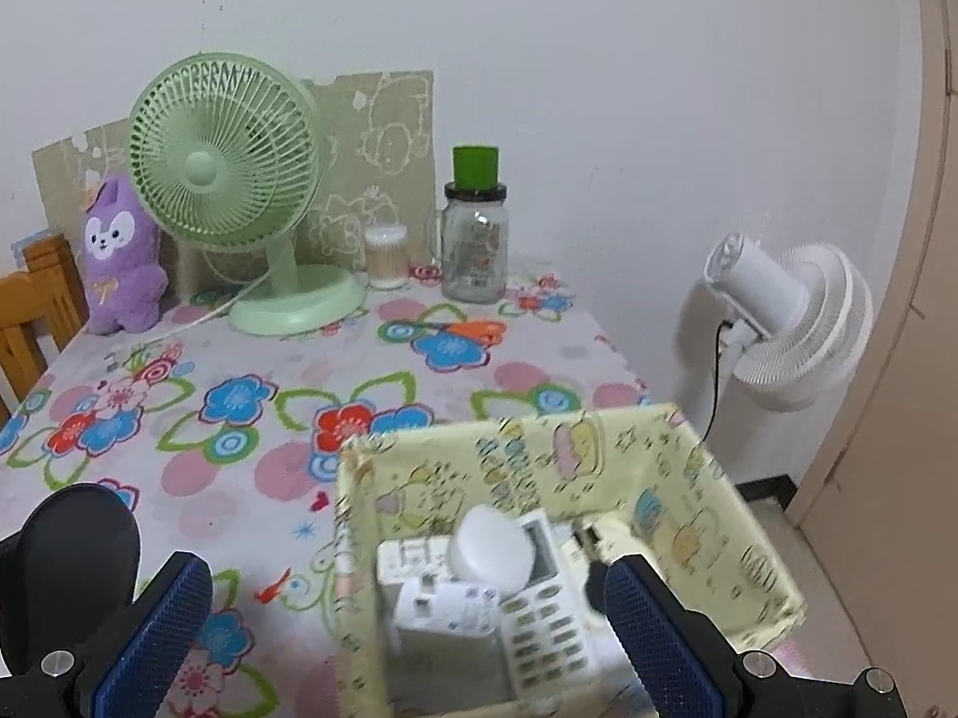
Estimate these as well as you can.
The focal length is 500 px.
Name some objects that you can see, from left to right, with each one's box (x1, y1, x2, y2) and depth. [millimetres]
purple plush toy: [83, 175, 168, 334]; 549 mm
green desk fan: [128, 53, 365, 336]; 375 mm
glass jar: [441, 186, 508, 304]; 525 mm
white round plastic object: [448, 505, 535, 599]; 234 mm
white fan: [704, 233, 874, 412]; 524 mm
white round plastic object: [704, 232, 809, 338]; 541 mm

